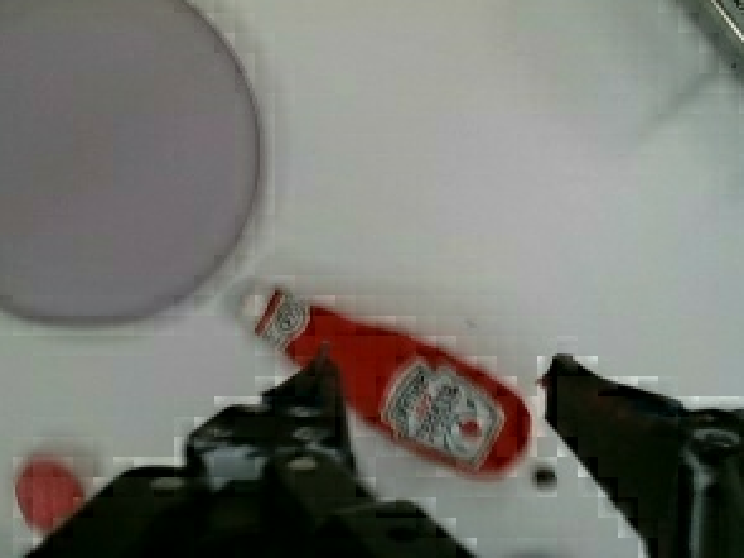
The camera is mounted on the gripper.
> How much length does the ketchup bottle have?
8 inches.
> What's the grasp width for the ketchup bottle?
2 inches.
